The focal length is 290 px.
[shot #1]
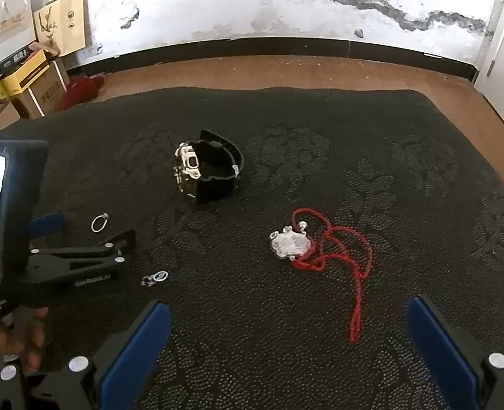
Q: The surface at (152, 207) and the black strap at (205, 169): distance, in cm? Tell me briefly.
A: Somewhere around 7cm.
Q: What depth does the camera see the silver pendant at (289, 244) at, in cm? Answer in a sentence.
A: It's roughly 23cm from the lens.
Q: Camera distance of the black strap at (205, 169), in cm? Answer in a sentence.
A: It's about 27cm away.
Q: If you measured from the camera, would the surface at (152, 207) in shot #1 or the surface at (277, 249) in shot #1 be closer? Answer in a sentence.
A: It's the surface at (277, 249) in shot #1.
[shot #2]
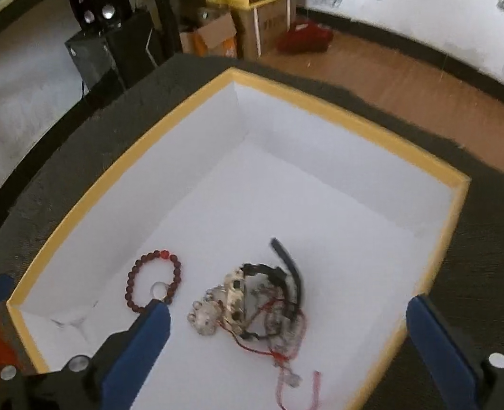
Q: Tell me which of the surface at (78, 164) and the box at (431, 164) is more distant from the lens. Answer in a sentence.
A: It would be the surface at (78, 164).
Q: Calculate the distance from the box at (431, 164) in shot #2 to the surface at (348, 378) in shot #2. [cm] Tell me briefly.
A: About 19cm, straight-line.
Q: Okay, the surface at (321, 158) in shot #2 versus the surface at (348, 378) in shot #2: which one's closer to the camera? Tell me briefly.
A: The surface at (348, 378) in shot #2, it seems.
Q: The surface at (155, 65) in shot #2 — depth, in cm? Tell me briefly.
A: Looks like 97cm.
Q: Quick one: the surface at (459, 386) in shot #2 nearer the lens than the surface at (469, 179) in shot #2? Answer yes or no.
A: yes
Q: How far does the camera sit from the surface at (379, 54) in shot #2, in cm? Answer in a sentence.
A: It's about 120cm away.
